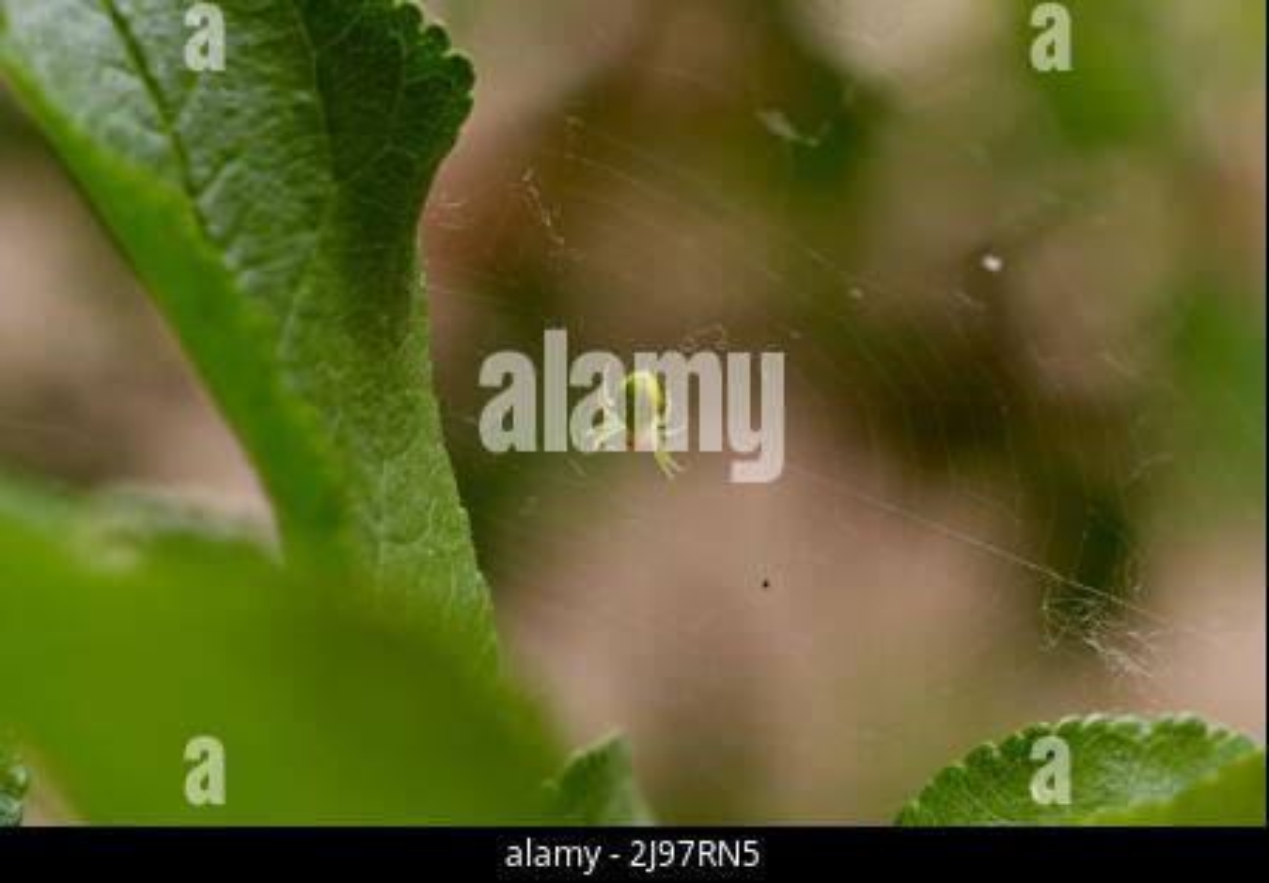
distance from the green spider at (x=644, y=410) to the green leaf at (x=602, y=788) is roughly fifty-two millimetres
